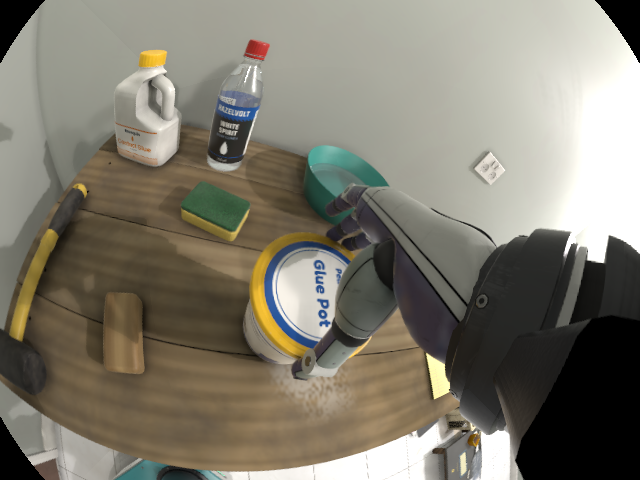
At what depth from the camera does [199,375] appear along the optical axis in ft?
0.62

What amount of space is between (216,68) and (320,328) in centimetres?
51.2

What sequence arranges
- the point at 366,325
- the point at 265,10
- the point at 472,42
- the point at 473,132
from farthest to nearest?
1. the point at 473,132
2. the point at 472,42
3. the point at 265,10
4. the point at 366,325

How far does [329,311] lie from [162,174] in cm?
37.1

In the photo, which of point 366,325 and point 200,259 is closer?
point 366,325

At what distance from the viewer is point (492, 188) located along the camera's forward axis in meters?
0.66

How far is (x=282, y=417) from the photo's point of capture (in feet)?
0.66

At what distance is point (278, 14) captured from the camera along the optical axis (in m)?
0.26

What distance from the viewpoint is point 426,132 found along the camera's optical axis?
19.43 inches

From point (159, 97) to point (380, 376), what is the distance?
0.61 meters

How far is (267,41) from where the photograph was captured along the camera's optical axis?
302mm

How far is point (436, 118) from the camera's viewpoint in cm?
45.7

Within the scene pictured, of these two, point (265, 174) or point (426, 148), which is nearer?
point (265, 174)

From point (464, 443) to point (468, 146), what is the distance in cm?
174.4

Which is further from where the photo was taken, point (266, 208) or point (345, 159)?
point (345, 159)

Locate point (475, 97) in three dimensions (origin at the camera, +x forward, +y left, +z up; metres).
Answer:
(0.390, -0.409, 0.375)

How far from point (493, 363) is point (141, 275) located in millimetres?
327

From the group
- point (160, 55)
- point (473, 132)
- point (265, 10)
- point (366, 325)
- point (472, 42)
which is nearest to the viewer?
point (366, 325)

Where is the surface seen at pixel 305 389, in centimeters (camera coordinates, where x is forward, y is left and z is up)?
(23.3, 1.8, -18.9)

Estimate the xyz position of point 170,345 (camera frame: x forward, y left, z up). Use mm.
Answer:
(193, 173, -122)

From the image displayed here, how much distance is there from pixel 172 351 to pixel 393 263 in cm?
25.6

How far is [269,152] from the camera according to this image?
48.6 cm

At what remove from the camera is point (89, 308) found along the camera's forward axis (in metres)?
0.15
